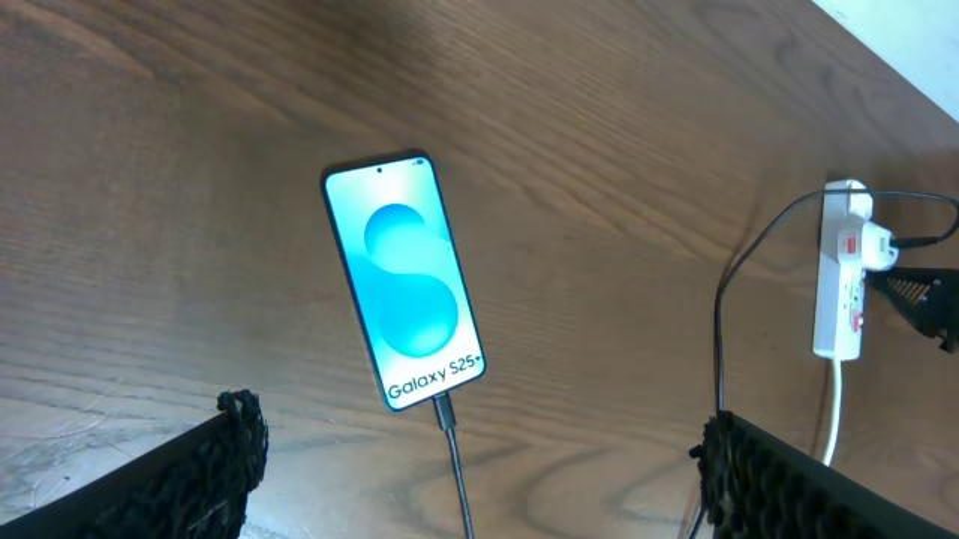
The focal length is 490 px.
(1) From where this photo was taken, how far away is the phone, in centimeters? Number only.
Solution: 30.8
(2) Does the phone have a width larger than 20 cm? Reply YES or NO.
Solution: NO
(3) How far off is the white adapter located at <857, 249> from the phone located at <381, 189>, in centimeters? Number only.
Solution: 50.3
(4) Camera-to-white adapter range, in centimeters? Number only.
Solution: 50.9
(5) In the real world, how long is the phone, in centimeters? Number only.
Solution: 16.0
